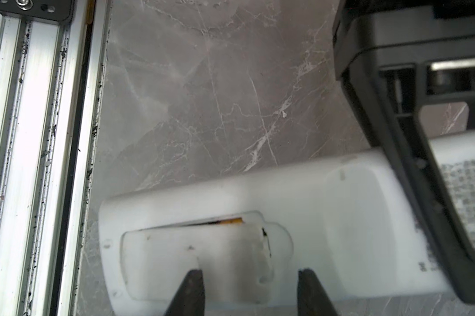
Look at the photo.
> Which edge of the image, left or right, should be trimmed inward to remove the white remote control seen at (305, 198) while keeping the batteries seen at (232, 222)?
right
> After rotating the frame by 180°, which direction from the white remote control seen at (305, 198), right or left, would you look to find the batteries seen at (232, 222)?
right
